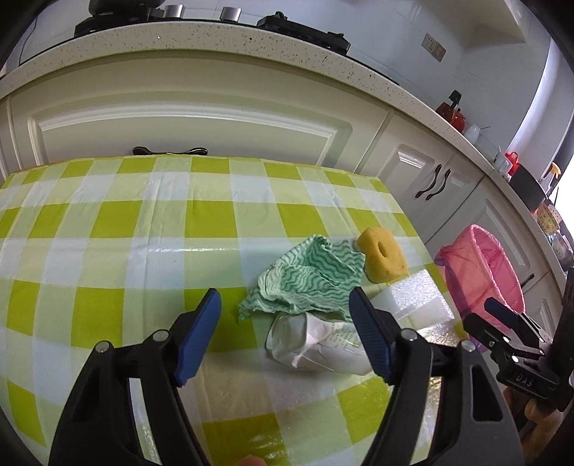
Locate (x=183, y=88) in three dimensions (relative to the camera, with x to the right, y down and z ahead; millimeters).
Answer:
(-144, -206, 234)

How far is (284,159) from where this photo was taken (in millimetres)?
381

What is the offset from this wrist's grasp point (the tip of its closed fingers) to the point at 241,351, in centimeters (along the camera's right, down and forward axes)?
(-3.6, 5.8, 2.7)

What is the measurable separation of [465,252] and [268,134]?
40.3 centimetres

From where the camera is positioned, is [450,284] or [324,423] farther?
[450,284]

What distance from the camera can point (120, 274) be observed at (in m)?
0.159

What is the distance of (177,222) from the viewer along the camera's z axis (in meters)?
0.219

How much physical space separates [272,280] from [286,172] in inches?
8.91

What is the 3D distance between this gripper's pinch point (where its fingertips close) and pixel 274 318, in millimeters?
67

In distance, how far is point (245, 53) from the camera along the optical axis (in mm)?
200

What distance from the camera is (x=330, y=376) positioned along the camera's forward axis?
163 millimetres

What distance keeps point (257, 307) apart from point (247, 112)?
0.285m

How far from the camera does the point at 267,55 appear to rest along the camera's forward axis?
20.8cm

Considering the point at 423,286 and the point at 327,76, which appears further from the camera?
the point at 327,76

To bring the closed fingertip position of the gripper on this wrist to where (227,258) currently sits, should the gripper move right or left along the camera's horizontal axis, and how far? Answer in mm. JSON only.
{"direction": "left", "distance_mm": 56}

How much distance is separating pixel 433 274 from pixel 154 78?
51.4cm

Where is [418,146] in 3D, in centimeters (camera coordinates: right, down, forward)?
(30.9, -20.8, 41.7)

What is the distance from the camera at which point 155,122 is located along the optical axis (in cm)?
26.1

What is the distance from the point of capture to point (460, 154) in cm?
45.7

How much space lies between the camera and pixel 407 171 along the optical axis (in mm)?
479

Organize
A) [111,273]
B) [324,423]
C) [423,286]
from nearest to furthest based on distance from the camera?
1. [324,423]
2. [111,273]
3. [423,286]

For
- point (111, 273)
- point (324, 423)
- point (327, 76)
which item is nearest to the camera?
point (324, 423)

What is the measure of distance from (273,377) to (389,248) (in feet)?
0.638

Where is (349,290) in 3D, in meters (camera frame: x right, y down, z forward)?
(0.061, 0.052, 0.201)

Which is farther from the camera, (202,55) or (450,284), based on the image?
(450,284)

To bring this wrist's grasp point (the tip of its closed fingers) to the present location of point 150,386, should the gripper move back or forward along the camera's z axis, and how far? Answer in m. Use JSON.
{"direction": "back", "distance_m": 0.083}

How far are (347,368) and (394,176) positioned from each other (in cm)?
47.0
